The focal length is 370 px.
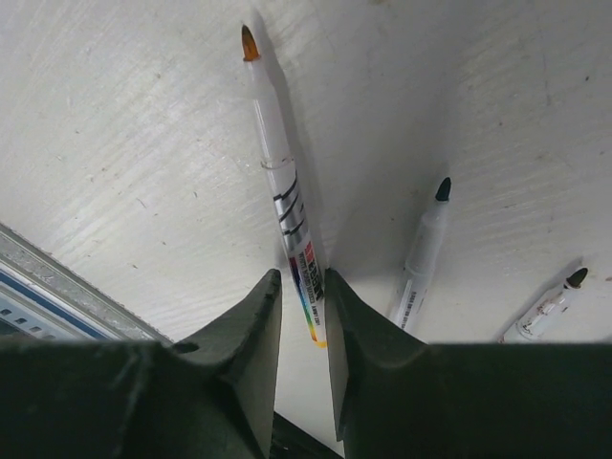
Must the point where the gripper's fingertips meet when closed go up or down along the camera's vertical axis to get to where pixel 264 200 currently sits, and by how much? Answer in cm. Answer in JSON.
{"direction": "up", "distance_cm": 2.8}

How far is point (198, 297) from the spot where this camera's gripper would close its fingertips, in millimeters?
62

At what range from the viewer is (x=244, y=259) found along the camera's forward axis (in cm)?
15.2

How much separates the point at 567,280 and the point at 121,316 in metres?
0.22

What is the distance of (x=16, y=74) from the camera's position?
4.39 inches

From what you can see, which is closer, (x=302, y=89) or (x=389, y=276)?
(x=302, y=89)

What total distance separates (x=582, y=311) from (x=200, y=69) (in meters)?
0.15

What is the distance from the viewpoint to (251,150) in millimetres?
114

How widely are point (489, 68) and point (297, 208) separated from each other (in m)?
0.07

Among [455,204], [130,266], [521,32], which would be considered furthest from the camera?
[130,266]

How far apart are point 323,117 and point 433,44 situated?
0.03 m

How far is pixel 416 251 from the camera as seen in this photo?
0.407ft

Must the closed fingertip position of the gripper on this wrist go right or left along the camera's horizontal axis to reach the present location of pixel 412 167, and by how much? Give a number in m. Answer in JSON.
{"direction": "right", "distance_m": 0.032}

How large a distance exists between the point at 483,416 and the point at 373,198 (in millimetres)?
91

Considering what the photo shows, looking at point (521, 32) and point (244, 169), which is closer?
point (521, 32)

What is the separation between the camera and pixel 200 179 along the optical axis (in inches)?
4.98

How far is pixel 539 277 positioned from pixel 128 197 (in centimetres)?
15.1

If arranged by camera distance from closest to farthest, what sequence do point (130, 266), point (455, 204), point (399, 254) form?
1. point (455, 204)
2. point (399, 254)
3. point (130, 266)

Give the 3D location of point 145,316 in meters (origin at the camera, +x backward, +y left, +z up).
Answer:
(-0.206, 0.090, -0.047)

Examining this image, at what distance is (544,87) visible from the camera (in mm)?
85

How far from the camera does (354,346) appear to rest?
2.91 inches

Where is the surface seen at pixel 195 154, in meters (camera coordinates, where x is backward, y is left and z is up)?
(-0.119, 0.036, 0.025)

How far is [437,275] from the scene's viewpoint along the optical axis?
137 millimetres

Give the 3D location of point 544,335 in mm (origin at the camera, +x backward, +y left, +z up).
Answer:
(-148, -95, -41)

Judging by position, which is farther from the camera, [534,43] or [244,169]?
[244,169]

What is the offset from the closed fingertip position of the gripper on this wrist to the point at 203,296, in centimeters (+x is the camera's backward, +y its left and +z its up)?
(-3.0, 4.9, -1.4)

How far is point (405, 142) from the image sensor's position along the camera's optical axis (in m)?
0.10
